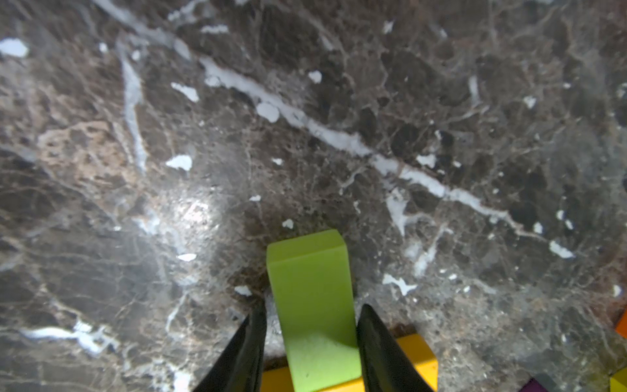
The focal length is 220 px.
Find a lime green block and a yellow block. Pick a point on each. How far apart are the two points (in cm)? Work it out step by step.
Lime green block: at (308, 262), depth: about 7.9 cm
Yellow block: at (275, 379), depth: about 9.9 cm
Offset across the image: about 5.8 cm
Depth offset = 9.9 - 7.9 = 2.0 cm
Distance = sqrt(offset across the image^2 + depth offset^2) = sqrt(5.8^2 + 2.0^2) = 6.1 cm
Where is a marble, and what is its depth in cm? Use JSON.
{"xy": [454, 131], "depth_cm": 9.2}
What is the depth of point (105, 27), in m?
0.068
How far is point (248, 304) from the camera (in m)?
0.096
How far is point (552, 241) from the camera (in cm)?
11.4
